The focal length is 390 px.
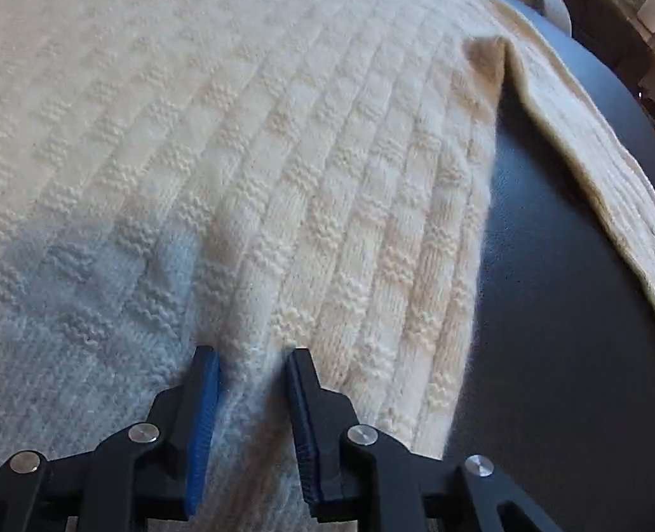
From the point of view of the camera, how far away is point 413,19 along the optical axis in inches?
8.99

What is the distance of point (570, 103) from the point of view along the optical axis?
0.259 meters

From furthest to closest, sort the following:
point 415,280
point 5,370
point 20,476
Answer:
1. point 415,280
2. point 5,370
3. point 20,476

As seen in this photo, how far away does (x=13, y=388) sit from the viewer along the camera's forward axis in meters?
0.092

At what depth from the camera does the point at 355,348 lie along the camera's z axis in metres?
0.133

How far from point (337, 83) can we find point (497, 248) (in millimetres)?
110

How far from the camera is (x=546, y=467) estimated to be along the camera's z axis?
0.146 meters

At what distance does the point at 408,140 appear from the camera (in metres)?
0.177

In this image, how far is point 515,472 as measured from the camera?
5.56 inches

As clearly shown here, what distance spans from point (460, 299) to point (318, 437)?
0.093m

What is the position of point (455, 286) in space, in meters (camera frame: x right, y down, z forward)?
(0.053, 0.009, 0.156)

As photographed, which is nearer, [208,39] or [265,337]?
[265,337]

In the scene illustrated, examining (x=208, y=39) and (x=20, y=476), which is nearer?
(x=20, y=476)

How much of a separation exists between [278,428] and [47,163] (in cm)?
13.1

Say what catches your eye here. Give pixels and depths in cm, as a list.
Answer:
- dark grey round table [560,296]: 17.9 cm
- sweater [197,99]: 15.2 cm

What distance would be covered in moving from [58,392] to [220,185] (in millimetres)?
92

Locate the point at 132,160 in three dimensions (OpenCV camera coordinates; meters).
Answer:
(-0.073, -0.041, 0.131)

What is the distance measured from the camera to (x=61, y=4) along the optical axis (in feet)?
0.510
